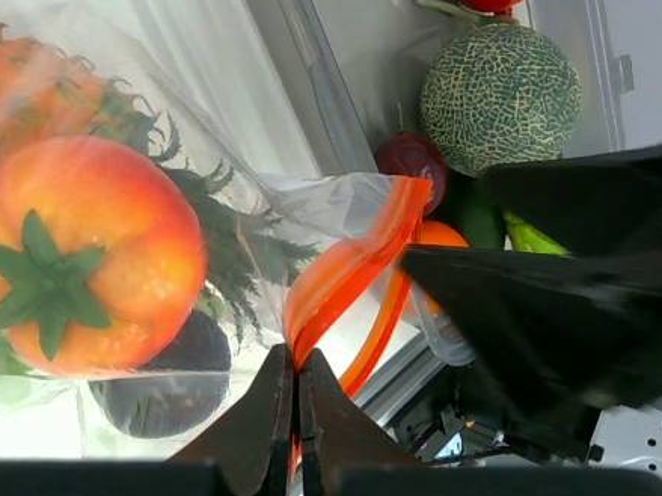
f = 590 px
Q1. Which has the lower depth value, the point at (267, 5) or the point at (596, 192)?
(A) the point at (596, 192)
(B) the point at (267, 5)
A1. A

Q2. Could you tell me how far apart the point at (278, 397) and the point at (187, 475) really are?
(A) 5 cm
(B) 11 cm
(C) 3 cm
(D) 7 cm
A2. D

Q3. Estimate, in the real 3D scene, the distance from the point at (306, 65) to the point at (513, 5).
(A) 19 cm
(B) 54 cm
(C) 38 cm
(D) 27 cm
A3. A

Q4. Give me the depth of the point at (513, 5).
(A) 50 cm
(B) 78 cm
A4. A

